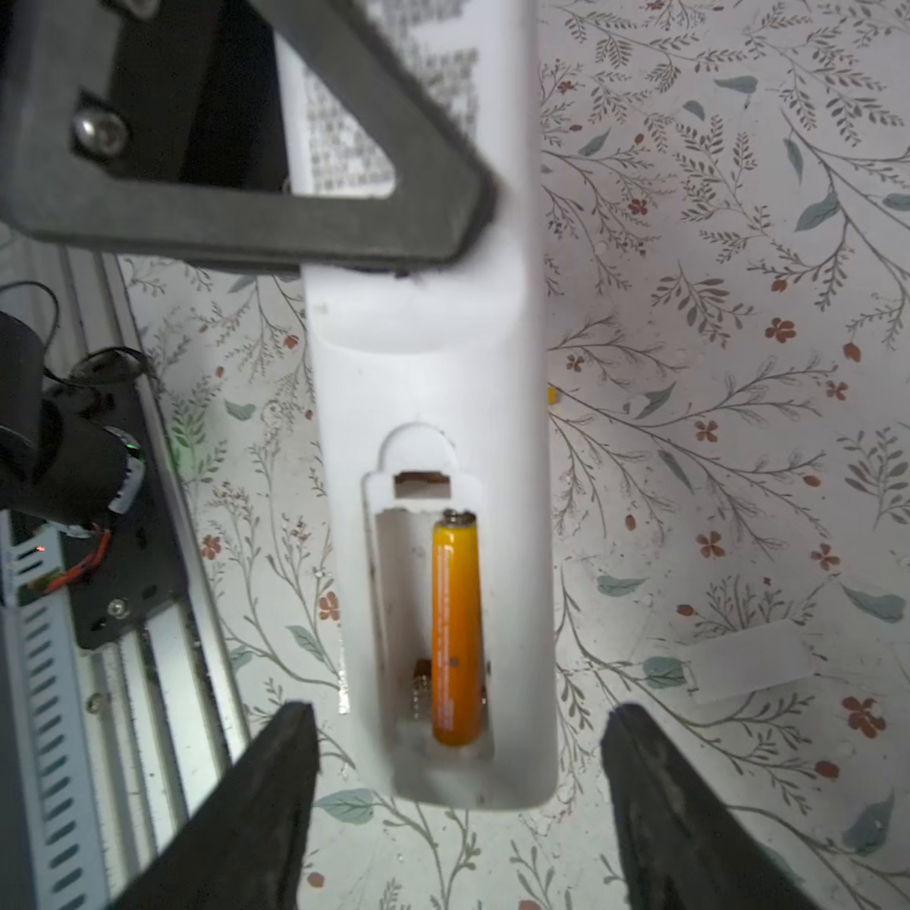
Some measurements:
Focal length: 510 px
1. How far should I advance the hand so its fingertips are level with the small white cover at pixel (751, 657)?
11.4 cm more.
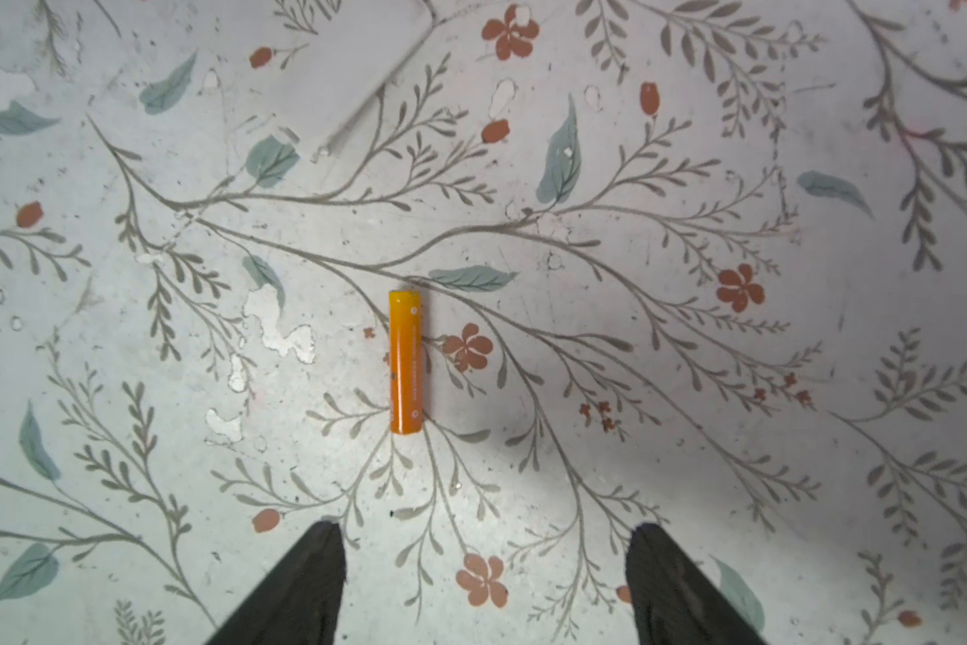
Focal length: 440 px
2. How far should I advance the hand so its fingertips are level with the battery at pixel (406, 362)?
5.5 cm more.
